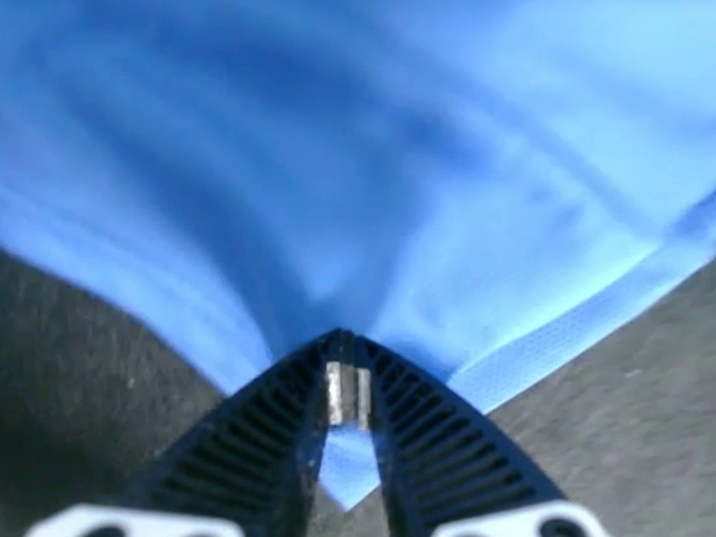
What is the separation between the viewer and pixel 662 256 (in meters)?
0.134

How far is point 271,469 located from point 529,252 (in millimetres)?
74

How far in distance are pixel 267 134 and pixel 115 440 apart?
3.72 inches

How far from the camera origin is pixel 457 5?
0.116 metres

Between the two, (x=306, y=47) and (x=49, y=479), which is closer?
(x=306, y=47)

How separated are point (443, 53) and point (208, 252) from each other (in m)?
0.066

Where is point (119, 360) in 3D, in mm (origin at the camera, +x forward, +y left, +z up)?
(150, 60, -23)

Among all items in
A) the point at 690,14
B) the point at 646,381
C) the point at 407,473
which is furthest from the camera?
the point at 646,381

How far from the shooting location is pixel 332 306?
0.136m

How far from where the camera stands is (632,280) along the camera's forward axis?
13.4 centimetres

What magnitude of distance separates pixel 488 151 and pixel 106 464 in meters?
0.130

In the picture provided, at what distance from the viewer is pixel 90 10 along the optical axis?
4.53 inches

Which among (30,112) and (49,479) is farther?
(49,479)

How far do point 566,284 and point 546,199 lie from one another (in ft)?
0.067

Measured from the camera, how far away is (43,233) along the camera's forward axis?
0.133 m

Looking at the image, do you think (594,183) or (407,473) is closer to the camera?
(407,473)

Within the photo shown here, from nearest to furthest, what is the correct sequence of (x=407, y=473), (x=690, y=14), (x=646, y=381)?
(x=407, y=473) → (x=690, y=14) → (x=646, y=381)

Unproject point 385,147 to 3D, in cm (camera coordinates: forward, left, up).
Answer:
(12.5, -0.6, 2.6)

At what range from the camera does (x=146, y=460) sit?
16.3cm

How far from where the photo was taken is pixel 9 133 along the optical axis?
0.406ft

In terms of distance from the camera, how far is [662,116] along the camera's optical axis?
0.400 feet

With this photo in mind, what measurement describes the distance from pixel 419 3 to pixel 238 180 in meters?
0.052

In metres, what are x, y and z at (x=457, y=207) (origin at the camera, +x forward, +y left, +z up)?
(0.129, -0.022, 0.014)
